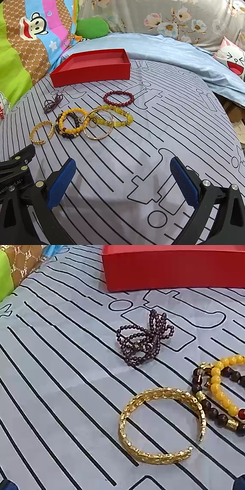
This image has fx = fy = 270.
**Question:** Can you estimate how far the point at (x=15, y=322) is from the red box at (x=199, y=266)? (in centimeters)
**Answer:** 21.4 centimeters

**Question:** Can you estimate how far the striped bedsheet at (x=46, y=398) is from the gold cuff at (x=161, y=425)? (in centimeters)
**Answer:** 9.2 centimeters

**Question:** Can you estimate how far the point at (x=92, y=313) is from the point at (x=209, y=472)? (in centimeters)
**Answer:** 19.5 centimeters

